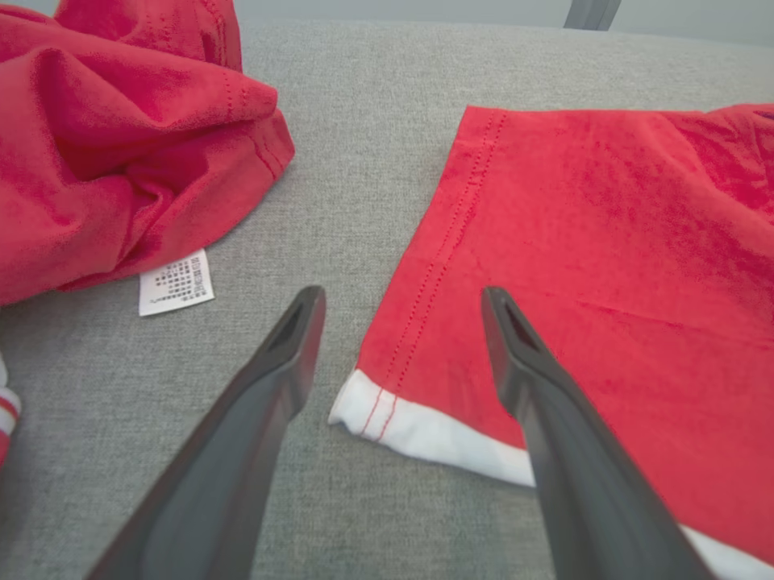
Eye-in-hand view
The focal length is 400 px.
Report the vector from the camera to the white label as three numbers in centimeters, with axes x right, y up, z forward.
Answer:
(-8.2, -0.2, 15.1)
